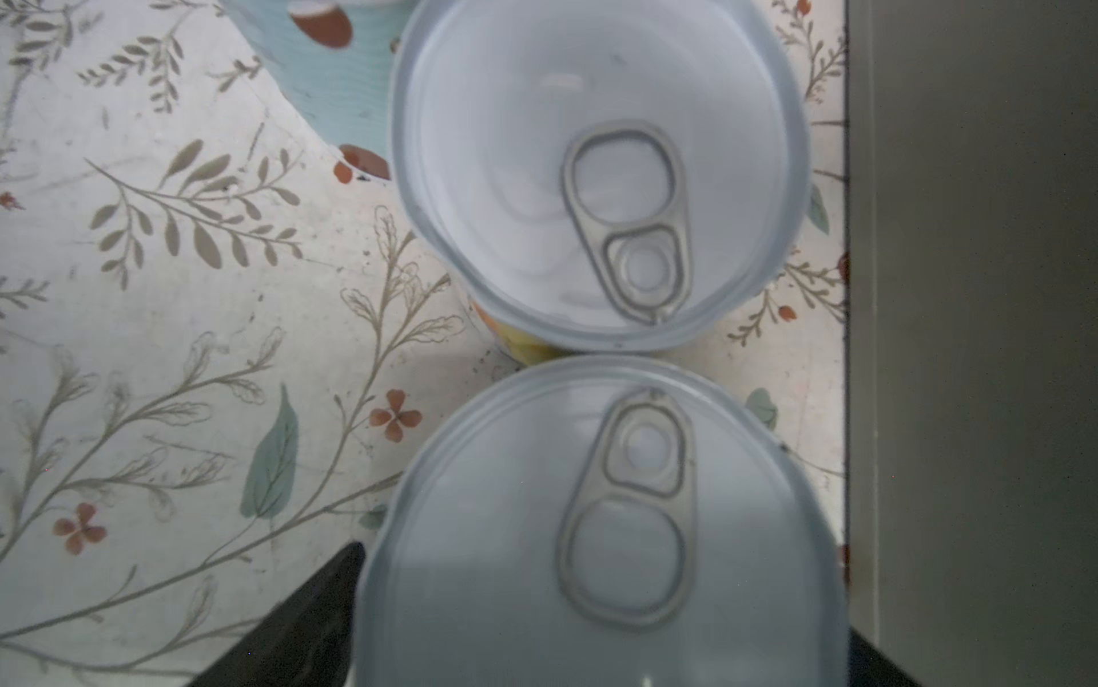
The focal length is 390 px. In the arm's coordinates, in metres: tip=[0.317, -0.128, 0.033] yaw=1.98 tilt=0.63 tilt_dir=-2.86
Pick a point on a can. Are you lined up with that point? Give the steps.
Can: pixel (600, 523)
Where the gripper would land, going straight down: (546, 566)
Error right in the picture ≈ 0.005 m
Error up in the picture ≈ 0.019 m
Picture right, in the arm's axes = (cos(yaw), sin(yaw)) = (cos(1.98), sin(1.98)) = (-0.398, 0.917)
Picture up, in the arm's axes = (-sin(yaw), cos(yaw)) = (-0.917, -0.398)
Move = error right * picture right + error up * picture up = 0.005 * (-0.398, 0.917) + 0.019 * (-0.917, -0.398) = (-0.019, -0.003) m
New position = tip + move = (0.317, -0.128) + (-0.019, -0.003) = (0.298, -0.131) m
Length of the move = sqrt((-0.019)^2 + (-0.003)^2) = 0.019 m
Lined up (within 0.02 m)? 0.019 < 0.02, so yes
